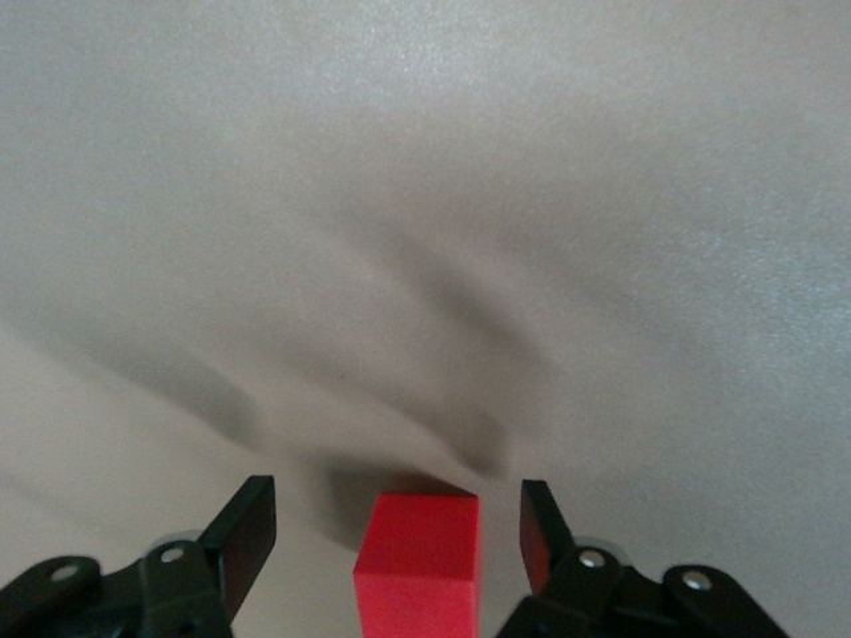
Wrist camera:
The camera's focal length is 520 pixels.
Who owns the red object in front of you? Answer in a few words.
Can't tell from the photo.
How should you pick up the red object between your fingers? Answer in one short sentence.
Center your fingers on its opposite sides, then close them gently before lifting.
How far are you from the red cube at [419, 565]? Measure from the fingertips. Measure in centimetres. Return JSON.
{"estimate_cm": 3.0}
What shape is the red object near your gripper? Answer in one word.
Cube
